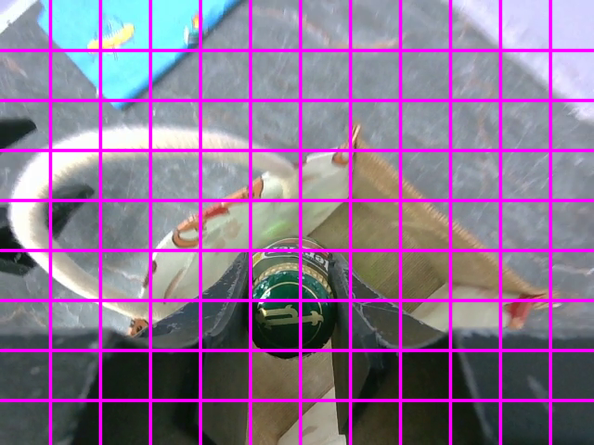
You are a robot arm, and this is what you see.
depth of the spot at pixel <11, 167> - 384 millimetres
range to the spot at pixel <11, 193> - 379 millimetres
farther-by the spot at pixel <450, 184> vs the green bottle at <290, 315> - 252 millimetres
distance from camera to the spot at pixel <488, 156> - 338 millimetres
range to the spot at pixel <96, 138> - 109 millimetres
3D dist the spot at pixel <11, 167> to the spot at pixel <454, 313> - 451 millimetres
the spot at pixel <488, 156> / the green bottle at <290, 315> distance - 322 millimetres
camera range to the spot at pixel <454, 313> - 237 millimetres
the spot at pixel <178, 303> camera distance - 239 millimetres
